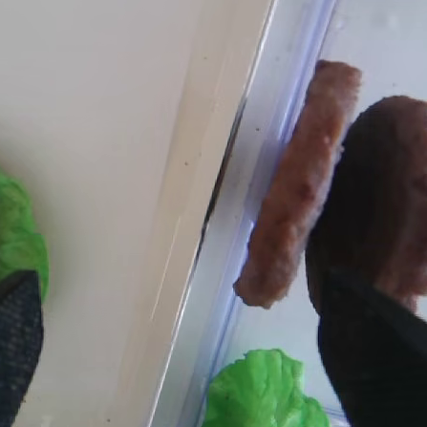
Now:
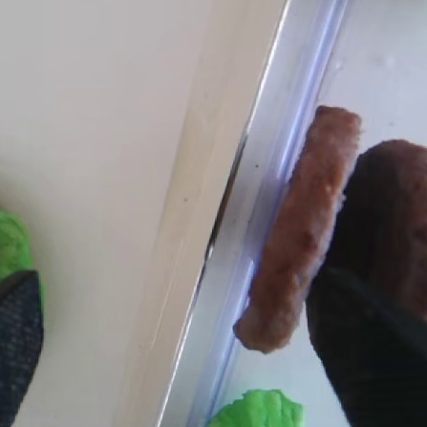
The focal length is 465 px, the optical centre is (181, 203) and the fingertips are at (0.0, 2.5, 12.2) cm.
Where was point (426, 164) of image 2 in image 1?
[426, 117]
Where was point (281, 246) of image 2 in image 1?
[279, 198]
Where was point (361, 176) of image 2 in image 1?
[361, 132]
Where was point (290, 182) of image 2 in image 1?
[290, 141]
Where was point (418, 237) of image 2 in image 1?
[416, 187]
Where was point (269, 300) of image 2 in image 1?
[268, 252]
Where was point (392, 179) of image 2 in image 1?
[391, 133]
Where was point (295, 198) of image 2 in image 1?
[294, 149]
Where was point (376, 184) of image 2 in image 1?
[376, 141]
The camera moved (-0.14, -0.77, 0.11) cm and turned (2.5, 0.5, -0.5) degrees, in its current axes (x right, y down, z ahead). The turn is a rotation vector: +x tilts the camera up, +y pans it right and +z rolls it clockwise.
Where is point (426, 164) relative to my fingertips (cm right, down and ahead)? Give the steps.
Match in image 1: (426, 117)
Lens distortion: small
Without the rotation = (426, 117) rotated by (-2.5, -0.5, 0.5) degrees = (420, 140)
Shift in y = 140 - 164 = -24 px
Pixels from centre = 140 - 203 = -63 px
Depth = (focal length · move down - pixels from centre · move ahead) / shift = (465 · (-0.77) - (-63) · 0.11) / (-24) = (-358.05 - (-6.93)) / (-24) = -351.12 / (-24) = 14.6 cm
Right of the camera = (x - centre x) · depth / focal length = (426 - 181) · 14.6 / 465 = 7.7 cm
Down from the camera = (y - centre y) · depth / focal length = (164 - 203) · 14.6 / 465 = -1.2 cm
From the fingertips = (right, down, depth) - fingertips = (7.7, -1.2, 14.6) - (0.0, 2.5, 12.2) = (7.7, -3.7, 2.4) cm
Would the fingertips close on that exact spot? no
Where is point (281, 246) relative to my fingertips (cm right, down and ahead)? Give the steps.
Match in image 1: (279, 198)
Lens distortion: small
Without the rotation = (279, 198) rotated by (-2.5, -0.5, 0.5) degrees = (275, 219)
Shift in y = 219 - 246 = -27 px
Pixels from centre = 219 - 203 = 16 px
Depth = (focal length · move down - pixels from centre · move ahead) / shift = (465 · (-0.77) - 16 · 0.11) / (-27) = (-358.05 - 1.76) / (-27) = -359.81 / (-27) = 13.3 cm
Right of the camera = (x - centre x) · depth / focal length = (281 - 181) · 13.3 / 465 = 2.9 cm
Down from the camera = (y - centre y) · depth / focal length = (246 - 203) · 13.3 / 465 = 1.2 cm
From the fingertips = (right, down, depth) - fingertips = (2.9, 1.2, 13.3) - (0.0, 2.5, 12.2) = (2.9, -1.3, 1.1) cm
Would the fingertips close on that exact spot? maybe
